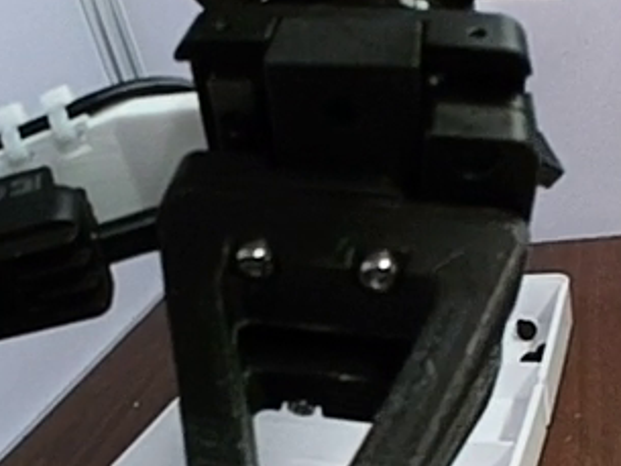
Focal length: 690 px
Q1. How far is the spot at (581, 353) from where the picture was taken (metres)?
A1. 0.495

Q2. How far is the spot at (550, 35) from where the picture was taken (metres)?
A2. 0.646

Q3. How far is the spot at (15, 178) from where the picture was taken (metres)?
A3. 0.149

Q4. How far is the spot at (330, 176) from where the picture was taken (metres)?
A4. 0.123

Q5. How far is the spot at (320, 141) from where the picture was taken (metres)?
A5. 0.120

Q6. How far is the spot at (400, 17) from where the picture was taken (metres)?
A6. 0.117

